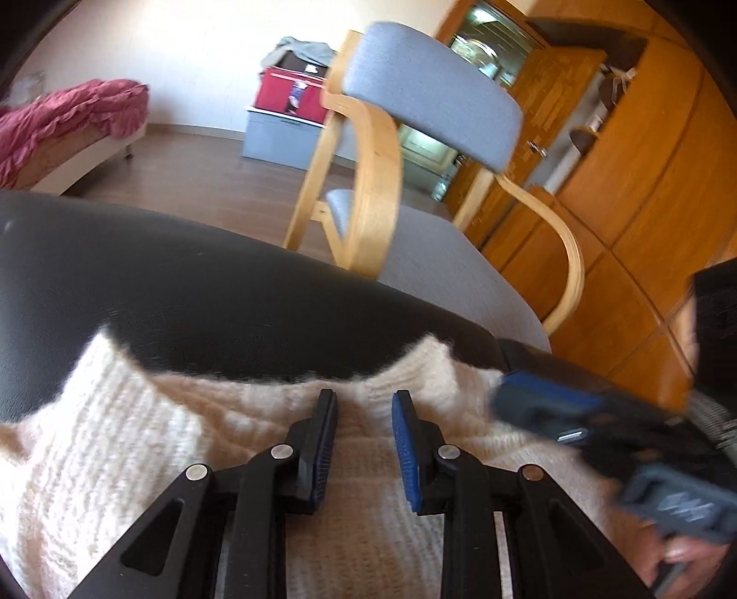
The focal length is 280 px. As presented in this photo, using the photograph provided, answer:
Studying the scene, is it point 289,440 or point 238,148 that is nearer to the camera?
point 289,440

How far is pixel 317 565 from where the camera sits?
0.215ft

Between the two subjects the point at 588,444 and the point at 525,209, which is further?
the point at 525,209

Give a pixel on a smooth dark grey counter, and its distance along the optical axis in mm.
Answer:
(185,287), 146 mm

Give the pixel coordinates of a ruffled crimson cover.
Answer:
(68, 115)

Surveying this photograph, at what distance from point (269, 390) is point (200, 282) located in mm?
88

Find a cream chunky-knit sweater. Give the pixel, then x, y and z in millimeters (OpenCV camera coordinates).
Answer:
(138, 443), at (-74, 39, 66)

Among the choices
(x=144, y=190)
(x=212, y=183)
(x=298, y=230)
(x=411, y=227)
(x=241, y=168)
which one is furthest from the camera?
(x=241, y=168)

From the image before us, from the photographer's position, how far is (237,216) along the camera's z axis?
1.10 meters

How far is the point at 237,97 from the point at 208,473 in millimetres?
2367

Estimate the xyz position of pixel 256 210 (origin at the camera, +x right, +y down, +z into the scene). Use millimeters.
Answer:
(-496, -530, 1185)

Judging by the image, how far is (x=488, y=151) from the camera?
549mm

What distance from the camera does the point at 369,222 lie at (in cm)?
23.7

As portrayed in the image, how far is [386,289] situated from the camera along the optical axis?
226 mm

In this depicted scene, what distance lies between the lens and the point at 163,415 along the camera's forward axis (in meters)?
0.08

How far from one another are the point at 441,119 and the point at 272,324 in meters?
0.59

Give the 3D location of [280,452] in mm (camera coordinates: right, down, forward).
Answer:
(-24, 37, 74)

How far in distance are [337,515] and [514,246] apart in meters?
1.49

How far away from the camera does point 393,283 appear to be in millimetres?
380

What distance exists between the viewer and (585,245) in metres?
0.86
